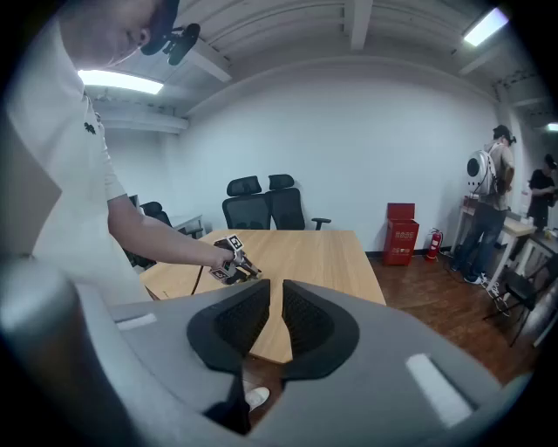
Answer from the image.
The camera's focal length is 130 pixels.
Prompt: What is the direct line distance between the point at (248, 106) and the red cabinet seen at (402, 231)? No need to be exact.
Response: 2.4 meters

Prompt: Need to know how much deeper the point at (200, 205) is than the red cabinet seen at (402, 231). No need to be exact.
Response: 0.7 meters

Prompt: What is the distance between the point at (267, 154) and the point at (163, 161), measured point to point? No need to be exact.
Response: 1.9 meters

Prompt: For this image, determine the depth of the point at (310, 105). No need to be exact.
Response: 1.2 meters

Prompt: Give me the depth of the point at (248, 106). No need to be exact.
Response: 1.3 meters

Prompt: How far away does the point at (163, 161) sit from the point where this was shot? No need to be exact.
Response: 1.7 meters

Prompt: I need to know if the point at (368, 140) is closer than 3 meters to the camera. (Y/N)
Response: Y

